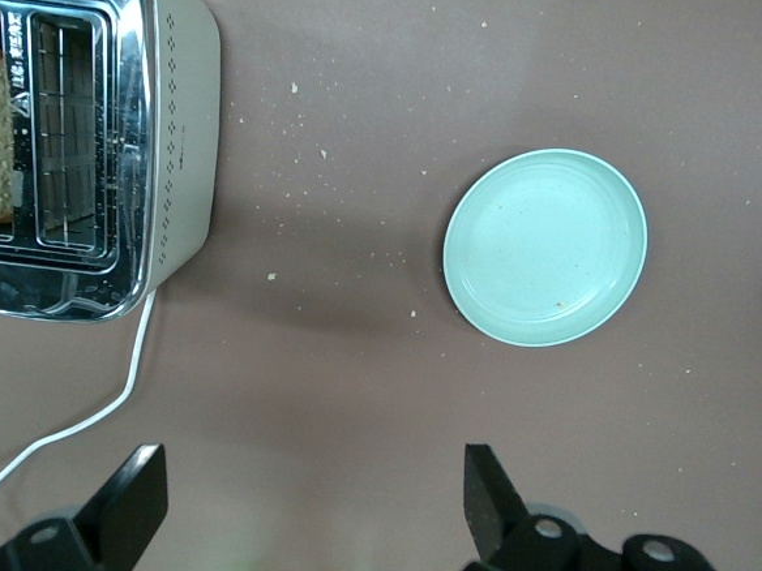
For someone looking through this camera's viewfinder, is the blue plate near [546, 245] on their right or left? right
Fill the blank with right or left so the sentence is incorrect for the camera view: 'The gripper is not to the ___ of the toaster.' right
After giving the photo a quarter turn to the right, is the gripper below or above the toaster? below
